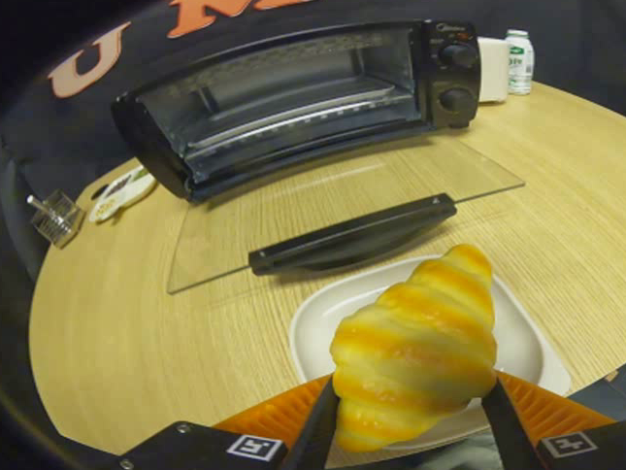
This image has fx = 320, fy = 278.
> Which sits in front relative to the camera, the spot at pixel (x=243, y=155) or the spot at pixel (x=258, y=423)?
the spot at pixel (x=258, y=423)
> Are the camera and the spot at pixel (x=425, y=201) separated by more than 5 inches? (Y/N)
Y
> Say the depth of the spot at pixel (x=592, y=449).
The camera is 1.5 inches from the spot at pixel (x=592, y=449).
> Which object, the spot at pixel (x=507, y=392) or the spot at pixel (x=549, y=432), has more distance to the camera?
The spot at pixel (x=507, y=392) is further away.
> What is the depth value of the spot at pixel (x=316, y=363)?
Around 7.6 inches.
